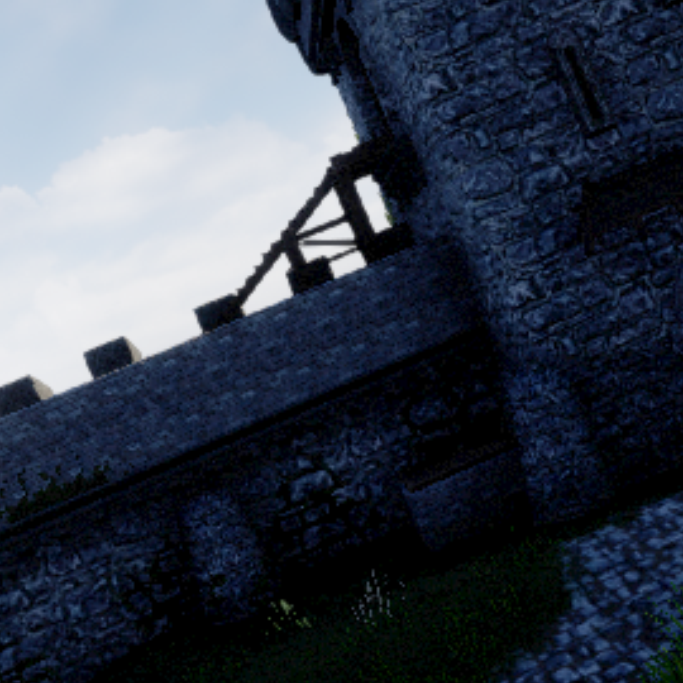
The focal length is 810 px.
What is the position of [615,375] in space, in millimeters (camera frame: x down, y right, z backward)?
(713, 6008, -17716)

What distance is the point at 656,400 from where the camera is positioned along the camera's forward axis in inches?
697

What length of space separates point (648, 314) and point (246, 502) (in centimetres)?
1081

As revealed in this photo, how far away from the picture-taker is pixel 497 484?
18.9m

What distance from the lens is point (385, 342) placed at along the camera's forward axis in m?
20.6

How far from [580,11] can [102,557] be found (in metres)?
17.4

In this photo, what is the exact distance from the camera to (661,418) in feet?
57.9

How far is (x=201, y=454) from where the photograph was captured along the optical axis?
67.2ft

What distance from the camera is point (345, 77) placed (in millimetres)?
24989

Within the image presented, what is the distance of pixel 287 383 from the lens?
20487mm

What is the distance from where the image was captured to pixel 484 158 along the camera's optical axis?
17.7m

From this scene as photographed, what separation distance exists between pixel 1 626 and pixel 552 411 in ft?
47.7

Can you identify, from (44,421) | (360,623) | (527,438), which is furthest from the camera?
(44,421)

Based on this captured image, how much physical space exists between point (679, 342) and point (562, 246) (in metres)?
3.37

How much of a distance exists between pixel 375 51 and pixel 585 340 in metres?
8.81

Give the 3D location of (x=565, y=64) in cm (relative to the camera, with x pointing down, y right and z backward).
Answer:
(-614, 494, -1765)

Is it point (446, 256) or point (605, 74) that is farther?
point (446, 256)

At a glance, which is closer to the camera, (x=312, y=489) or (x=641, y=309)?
(x=641, y=309)

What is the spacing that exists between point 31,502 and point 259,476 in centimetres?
560

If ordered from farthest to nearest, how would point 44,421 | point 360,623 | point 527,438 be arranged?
1. point 44,421
2. point 527,438
3. point 360,623

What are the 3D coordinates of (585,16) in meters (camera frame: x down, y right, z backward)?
(-7.28, 5.45, -17.80)

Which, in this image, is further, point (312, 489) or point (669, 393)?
point (312, 489)

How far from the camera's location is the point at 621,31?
58.6 feet
